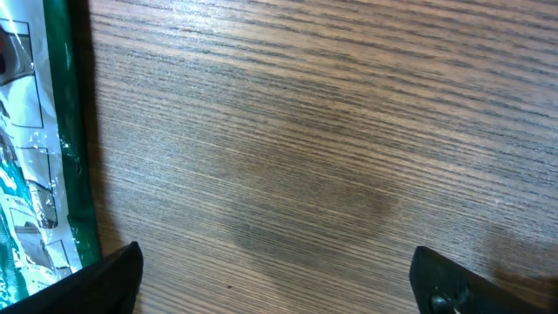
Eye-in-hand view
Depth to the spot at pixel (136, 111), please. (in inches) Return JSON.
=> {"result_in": 4.6}
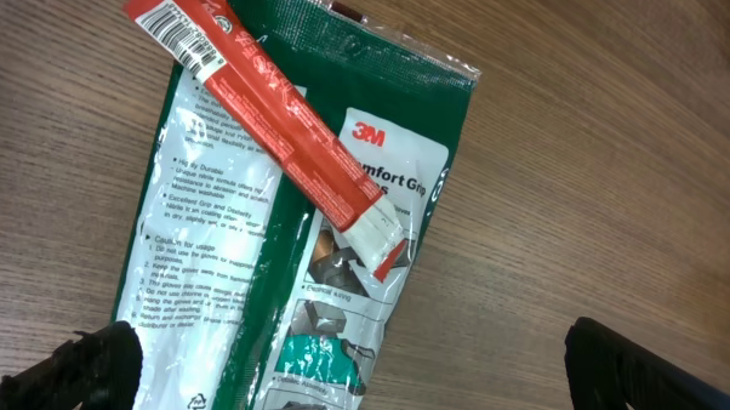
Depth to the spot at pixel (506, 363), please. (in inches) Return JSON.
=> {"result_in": 9.9}
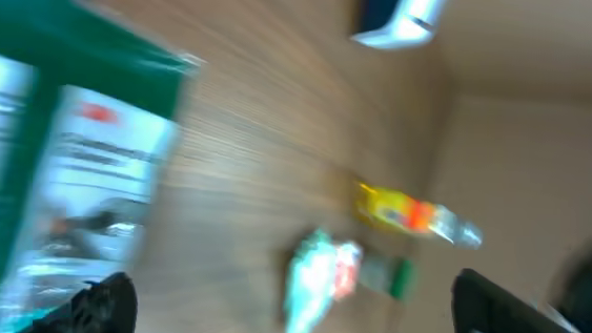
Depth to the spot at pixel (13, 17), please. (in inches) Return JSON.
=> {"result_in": 5.5}
